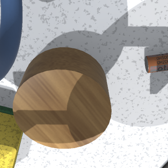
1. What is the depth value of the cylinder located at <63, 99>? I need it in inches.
~5.3 in
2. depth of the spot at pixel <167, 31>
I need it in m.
~0.146 m
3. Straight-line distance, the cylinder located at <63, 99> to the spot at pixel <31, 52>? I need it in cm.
~4.0 cm
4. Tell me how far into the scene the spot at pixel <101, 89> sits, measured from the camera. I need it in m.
~0.131 m
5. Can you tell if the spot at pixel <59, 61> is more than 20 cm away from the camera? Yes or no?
No
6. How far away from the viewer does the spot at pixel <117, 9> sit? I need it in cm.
~13.9 cm
